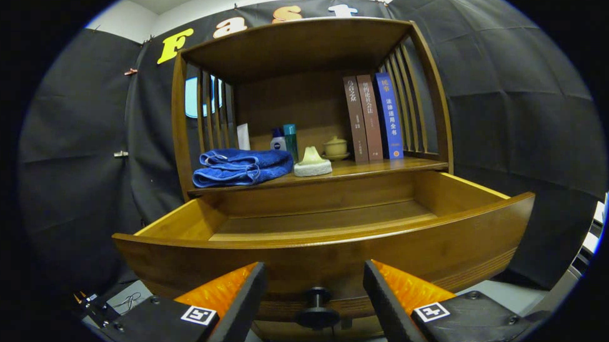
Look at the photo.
Q1. From where this photo was taken, how far away is the countertop @ x=405, y=165? A rough figure will do. Tell me briefly.
A1. Roughly 14 inches from the viewpoint.

Q2. Say the depth of the drawer @ x=323, y=256. A rough figure will do. Tell me briefly.
A2. It's 6 inches away.

Q3. Tell me the distance between the camera and the point at x=258, y=165. A rough figure will do. Tell me briefly.
A3. I'd estimate 15 inches.

Q4. Seen from the camera, which is farther off, the point at x=307, y=124 or the point at x=306, y=42? Tell me briefly.
A4. Looks like the point at x=307, y=124.

Q5. At what distance from the camera does the point at x=425, y=158 appear? A rough figure will do. Tell me briefly.
A5. I'd say 16 inches.

Q6. Depth of the point at x=202, y=224 from the viewer? A rough figure will do. Tell me briefly.
A6. The point at x=202, y=224 sits about 15 inches away.

